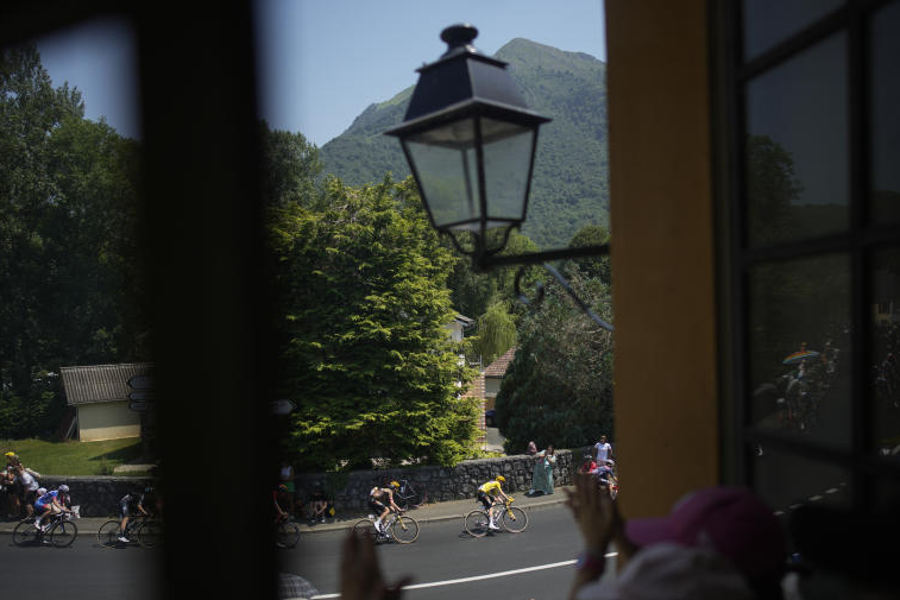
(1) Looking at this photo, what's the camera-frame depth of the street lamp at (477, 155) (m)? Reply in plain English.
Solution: Seen from the camera, the street lamp at (477, 155) lies at a depth of 2.478 m.
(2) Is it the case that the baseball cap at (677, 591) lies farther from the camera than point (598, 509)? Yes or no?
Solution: no
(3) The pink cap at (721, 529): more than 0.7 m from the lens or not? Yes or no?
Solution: yes
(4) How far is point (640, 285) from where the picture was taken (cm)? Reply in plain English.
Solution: The estimated depth of point (640, 285) from the camera is 203.1 cm.
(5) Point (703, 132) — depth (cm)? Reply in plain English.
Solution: The camera sees point (703, 132) at a depth of 189.2 cm.
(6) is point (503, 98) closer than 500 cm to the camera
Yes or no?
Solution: yes
